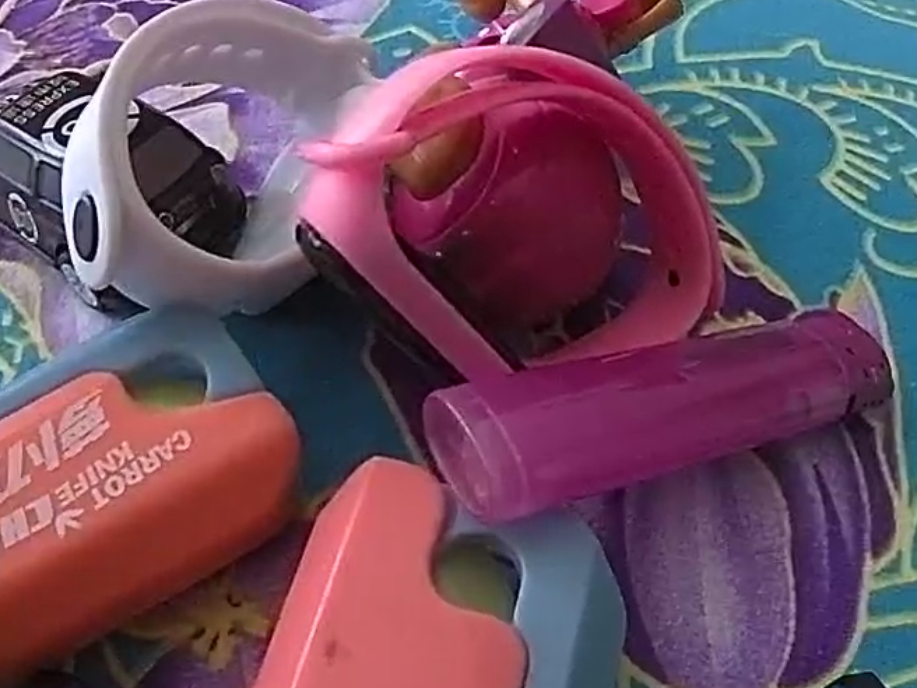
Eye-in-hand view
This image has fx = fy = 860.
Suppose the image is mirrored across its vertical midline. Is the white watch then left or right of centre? Right.
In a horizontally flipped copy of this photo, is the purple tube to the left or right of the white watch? Left.
